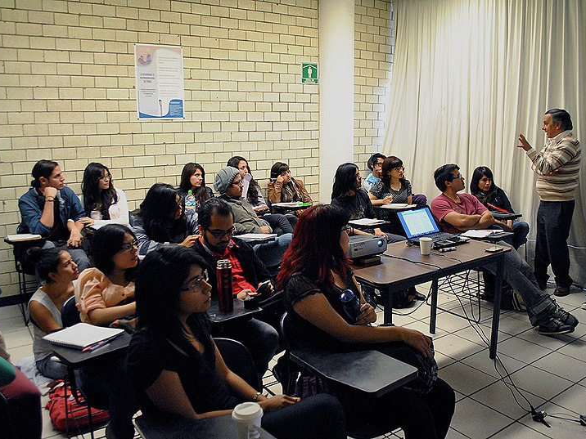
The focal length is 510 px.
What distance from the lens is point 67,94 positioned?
5107mm

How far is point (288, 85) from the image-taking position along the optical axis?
258 inches

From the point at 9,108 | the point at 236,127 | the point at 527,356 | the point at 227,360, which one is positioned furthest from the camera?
the point at 236,127

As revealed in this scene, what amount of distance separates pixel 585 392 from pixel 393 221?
8.93 ft

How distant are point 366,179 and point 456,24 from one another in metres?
2.26

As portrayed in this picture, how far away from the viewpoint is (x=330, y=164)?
22.1 feet

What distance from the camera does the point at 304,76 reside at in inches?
262

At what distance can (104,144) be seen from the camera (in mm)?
5348

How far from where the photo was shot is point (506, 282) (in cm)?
465

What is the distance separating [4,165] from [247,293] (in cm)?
336

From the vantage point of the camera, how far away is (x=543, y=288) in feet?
17.2

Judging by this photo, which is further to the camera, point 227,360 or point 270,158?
point 270,158

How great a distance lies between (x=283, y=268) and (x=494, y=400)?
1.73 meters

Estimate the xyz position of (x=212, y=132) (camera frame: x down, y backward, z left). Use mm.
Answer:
(-1034, -6010, 951)

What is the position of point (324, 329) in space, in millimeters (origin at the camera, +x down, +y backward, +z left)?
(466, -2138, -133)

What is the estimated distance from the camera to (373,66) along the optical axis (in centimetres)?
718

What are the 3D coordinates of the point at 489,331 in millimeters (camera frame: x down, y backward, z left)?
(931, -4177, -1628)

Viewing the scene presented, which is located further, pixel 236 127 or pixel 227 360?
pixel 236 127

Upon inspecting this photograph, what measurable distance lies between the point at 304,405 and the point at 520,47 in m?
5.26

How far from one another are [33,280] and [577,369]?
16.0ft

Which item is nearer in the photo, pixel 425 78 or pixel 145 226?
pixel 145 226

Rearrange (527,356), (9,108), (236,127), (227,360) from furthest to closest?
1. (236,127)
2. (9,108)
3. (527,356)
4. (227,360)

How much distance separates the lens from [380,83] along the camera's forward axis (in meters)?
7.30
